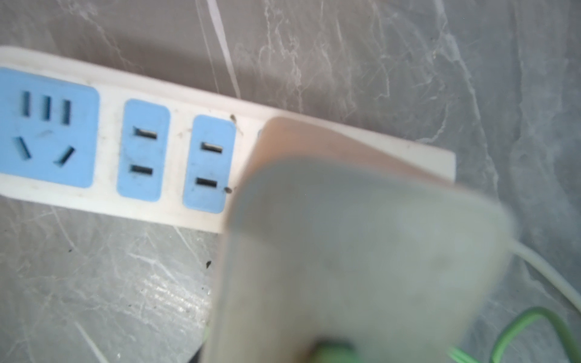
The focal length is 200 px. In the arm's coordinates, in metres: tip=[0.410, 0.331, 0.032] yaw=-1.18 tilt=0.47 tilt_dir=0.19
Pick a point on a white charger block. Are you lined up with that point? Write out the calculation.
White charger block: pixel (119, 86)
Spot straight below the gripper: (282, 274)
Error right in the picture ≈ -0.068 m
Error up in the picture ≈ 0.084 m
Picture right, in the arm's axes = (cos(yaw), sin(yaw)) = (cos(-1.18), sin(-1.18)) = (0.381, -0.925)
Picture up, in the arm's axes = (-sin(yaw), cos(yaw)) = (0.925, 0.381)
Move = error right · picture right + error up · picture up = -0.068 · (0.381, -0.925) + 0.084 · (0.925, 0.381) = (0.052, 0.095) m
New position = tip + move = (0.410, 0.331) + (0.052, 0.095) = (0.462, 0.426) m
Distance to move = √(0.052² + 0.095²) = 0.108 m
Lined up (within 0.02 m)? 0.108 ≥ 0.02, so no
